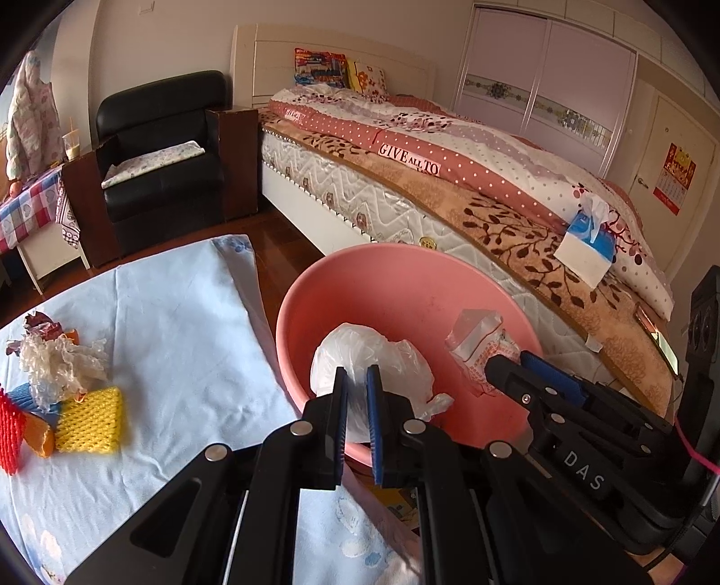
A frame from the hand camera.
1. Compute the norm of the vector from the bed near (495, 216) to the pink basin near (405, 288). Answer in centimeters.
My estimate is 29.7 cm.
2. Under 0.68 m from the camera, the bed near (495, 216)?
Yes
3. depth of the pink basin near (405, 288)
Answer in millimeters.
Close to 311 mm.
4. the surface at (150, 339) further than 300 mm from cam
No
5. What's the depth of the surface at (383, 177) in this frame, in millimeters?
It's roughly 590 mm from the lens.
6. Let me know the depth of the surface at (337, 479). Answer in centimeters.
About 6.2 cm from the camera.
